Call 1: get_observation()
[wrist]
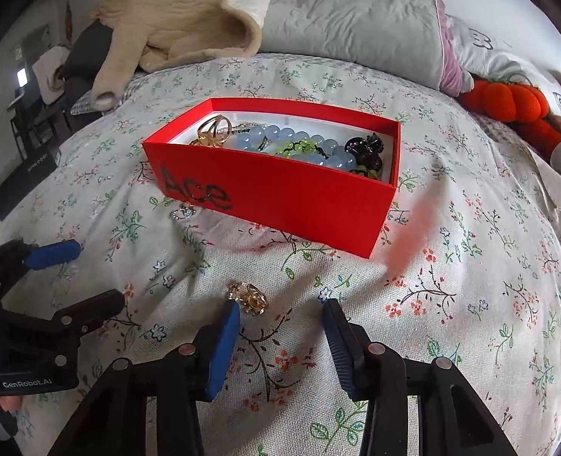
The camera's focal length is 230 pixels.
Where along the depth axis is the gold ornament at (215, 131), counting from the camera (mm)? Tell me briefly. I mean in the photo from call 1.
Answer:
Maybe 174 millimeters.
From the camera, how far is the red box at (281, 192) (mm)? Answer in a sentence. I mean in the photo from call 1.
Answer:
That's 130 millimeters.
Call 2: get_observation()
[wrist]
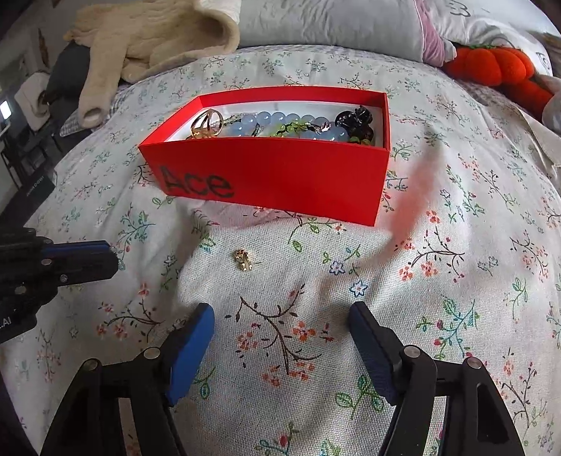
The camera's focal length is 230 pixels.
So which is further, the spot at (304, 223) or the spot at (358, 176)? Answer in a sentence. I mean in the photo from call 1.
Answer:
It's the spot at (304, 223).
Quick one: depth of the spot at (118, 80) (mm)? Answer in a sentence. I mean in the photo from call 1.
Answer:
I'd say 559 millimeters.
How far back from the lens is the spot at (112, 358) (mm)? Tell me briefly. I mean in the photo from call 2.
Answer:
About 100 millimeters from the camera.
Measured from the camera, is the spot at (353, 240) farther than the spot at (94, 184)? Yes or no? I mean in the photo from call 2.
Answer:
no
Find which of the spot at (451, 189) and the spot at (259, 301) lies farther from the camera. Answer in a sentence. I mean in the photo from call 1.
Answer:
The spot at (451, 189) is deeper.
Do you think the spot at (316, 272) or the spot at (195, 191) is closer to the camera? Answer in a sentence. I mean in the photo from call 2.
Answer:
That's the spot at (316, 272).
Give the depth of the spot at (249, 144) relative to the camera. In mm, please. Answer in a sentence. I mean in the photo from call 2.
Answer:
It's roughly 124 millimeters from the lens.
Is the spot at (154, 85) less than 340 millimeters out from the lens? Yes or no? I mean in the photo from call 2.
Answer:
no
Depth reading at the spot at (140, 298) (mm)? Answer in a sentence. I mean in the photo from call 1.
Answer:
The camera is 128 millimeters from the spot at (140, 298).
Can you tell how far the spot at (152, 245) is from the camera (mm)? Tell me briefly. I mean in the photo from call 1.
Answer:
Depth: 155 millimeters.
